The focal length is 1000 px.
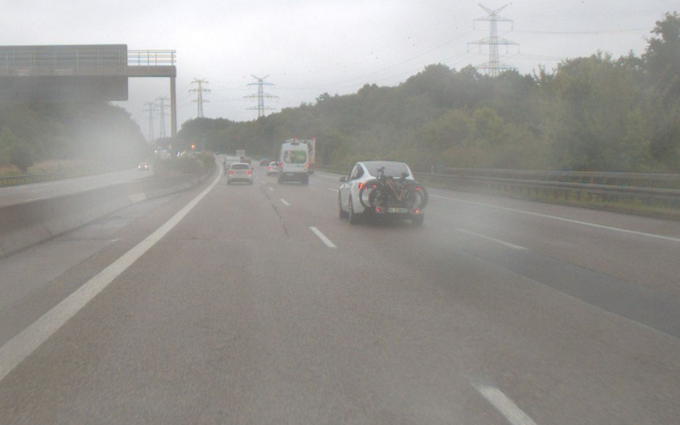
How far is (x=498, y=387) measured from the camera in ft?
23.0

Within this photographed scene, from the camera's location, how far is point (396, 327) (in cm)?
966

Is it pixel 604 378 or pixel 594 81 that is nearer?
pixel 604 378

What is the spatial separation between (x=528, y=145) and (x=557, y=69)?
707 centimetres

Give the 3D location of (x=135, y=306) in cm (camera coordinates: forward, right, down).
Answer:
(1072, -221, 97)

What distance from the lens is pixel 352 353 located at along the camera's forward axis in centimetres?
817

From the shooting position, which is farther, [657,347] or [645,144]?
[645,144]

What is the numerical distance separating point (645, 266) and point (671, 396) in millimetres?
9061

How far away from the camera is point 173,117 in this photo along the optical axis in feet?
208

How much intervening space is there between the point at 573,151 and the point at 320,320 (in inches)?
1815

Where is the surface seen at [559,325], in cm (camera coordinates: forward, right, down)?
(990, 212, 104)

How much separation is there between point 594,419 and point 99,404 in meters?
3.07

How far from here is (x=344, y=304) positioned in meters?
11.2

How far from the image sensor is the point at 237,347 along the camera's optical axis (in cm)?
851

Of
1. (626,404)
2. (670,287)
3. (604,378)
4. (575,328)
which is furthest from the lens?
(670,287)

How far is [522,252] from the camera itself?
17.9 metres

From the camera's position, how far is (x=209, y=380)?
7280mm

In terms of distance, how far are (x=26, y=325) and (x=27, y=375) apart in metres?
2.37

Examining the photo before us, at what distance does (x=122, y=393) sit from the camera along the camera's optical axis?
21.8 ft

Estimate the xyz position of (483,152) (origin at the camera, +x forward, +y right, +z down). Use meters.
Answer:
(73.43, 10.36, -4.18)

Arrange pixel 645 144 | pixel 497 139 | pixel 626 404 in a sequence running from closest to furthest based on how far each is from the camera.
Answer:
1. pixel 626 404
2. pixel 645 144
3. pixel 497 139

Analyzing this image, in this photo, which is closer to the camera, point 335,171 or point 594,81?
point 335,171

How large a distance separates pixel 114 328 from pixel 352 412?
12.1 ft
